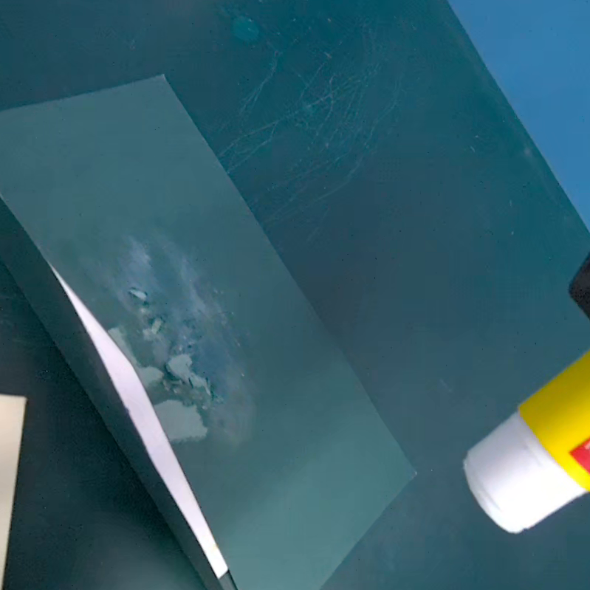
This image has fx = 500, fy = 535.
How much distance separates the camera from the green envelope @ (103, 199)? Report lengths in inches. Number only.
8.0
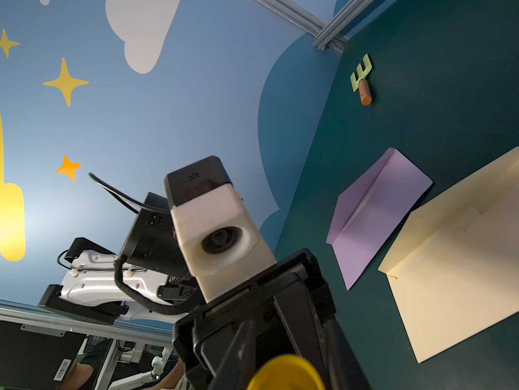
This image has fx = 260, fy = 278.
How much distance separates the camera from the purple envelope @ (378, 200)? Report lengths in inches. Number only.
17.8
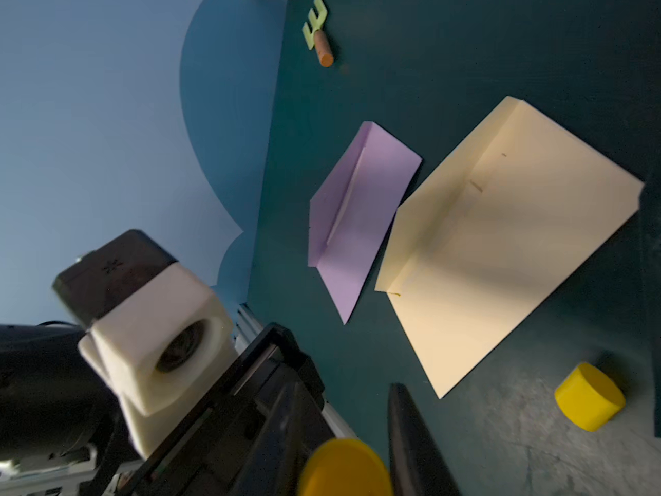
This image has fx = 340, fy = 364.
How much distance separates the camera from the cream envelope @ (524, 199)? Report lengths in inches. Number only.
10.3
